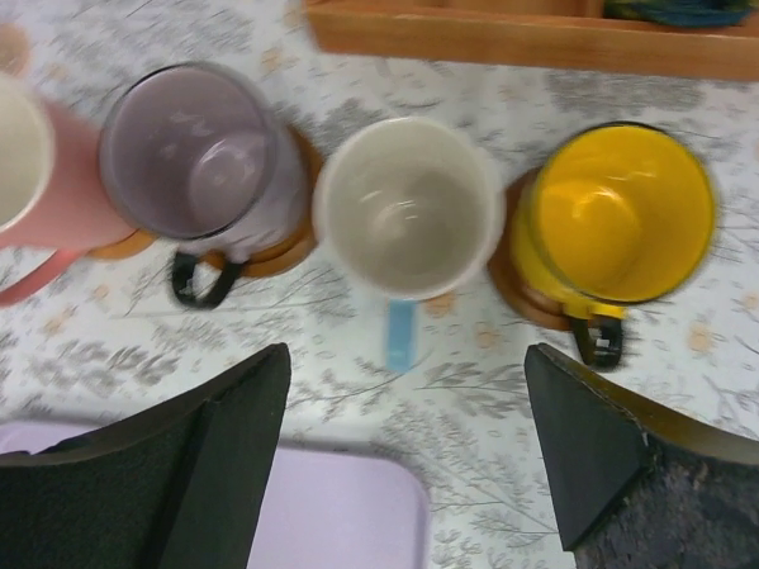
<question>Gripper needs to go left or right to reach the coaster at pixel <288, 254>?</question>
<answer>Should be left.</answer>
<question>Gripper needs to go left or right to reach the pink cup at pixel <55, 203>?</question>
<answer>Should be left.</answer>
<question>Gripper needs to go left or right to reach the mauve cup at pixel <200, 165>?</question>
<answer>Should be left.</answer>
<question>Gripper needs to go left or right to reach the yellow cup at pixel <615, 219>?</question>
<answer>Should be right.</answer>
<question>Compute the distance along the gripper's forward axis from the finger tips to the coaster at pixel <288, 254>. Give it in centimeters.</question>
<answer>15 centimeters along the approach axis.</answer>
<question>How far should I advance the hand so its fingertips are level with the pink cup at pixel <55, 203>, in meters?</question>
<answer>The pink cup at pixel <55, 203>: 0.11 meters.</answer>
